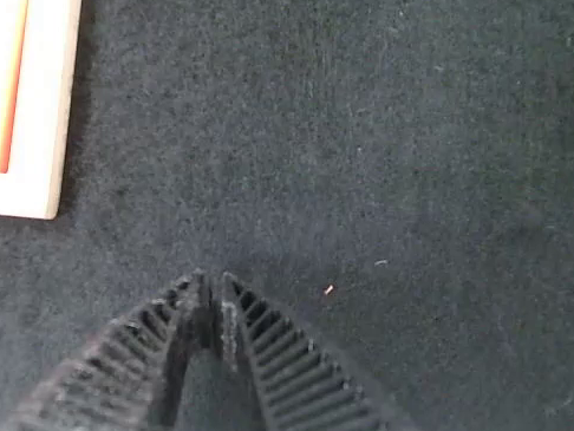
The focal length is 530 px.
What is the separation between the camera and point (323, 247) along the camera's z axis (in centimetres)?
13.7

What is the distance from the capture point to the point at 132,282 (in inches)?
5.15

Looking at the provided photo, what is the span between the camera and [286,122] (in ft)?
0.452

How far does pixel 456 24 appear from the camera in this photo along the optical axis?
0.144 meters

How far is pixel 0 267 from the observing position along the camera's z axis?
128mm

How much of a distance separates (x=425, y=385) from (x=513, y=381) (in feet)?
0.072

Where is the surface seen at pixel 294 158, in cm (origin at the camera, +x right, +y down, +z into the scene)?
(0.2, -1.5, 13.7)

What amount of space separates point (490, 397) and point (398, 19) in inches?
3.88

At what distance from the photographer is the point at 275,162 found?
137mm

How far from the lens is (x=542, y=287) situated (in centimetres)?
14.2

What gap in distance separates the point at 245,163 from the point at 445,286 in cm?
5.9

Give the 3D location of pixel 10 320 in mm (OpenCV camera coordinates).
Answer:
(-68, 26, 127)

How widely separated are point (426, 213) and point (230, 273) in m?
0.052

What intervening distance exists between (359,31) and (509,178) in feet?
0.177

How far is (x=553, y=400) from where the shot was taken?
0.140m

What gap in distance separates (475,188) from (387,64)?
3.9 cm

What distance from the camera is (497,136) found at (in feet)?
0.469

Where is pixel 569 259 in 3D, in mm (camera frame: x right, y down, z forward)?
(71, 11, 143)

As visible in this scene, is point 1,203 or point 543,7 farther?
point 543,7
